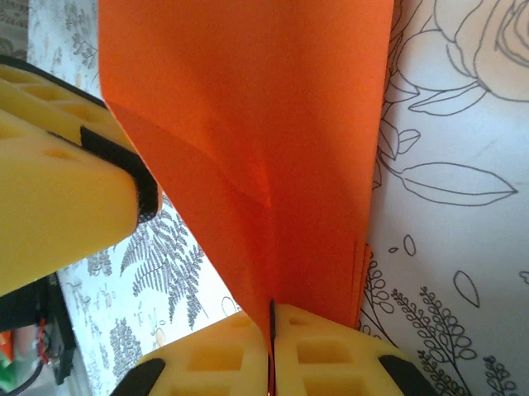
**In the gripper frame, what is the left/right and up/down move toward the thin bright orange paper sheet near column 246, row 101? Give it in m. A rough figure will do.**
Left: 0.01 m and up: 0.06 m

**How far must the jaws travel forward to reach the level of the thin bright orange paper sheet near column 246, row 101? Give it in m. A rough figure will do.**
~0.02 m

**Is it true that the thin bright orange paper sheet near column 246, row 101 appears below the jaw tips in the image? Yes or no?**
No

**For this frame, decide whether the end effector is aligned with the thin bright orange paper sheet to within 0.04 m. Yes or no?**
No

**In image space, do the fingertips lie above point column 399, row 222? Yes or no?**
No

